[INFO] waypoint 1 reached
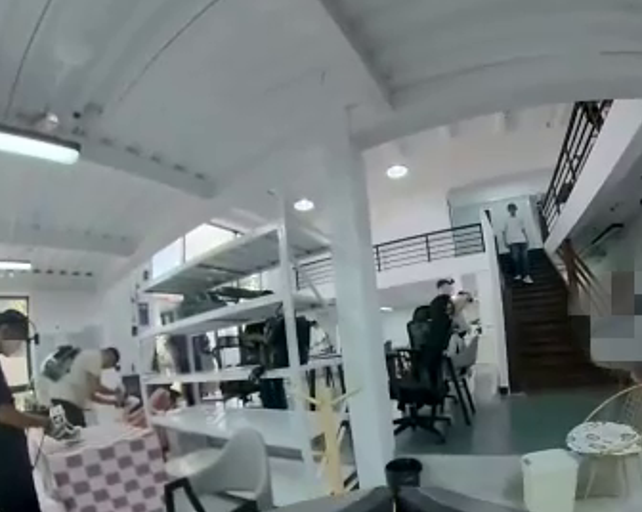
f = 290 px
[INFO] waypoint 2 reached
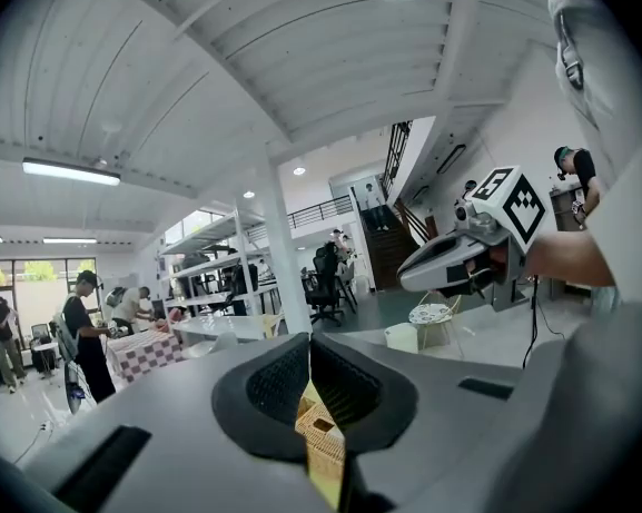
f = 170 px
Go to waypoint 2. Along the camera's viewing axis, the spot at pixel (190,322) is 2.19 metres out.
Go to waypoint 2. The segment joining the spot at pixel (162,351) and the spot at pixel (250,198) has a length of 7.23 metres.
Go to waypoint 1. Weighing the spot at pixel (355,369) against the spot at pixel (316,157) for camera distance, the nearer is the spot at pixel (355,369).
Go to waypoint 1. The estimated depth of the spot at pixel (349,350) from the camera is 1.83 metres.
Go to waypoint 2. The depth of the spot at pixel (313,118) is 1.71 metres.
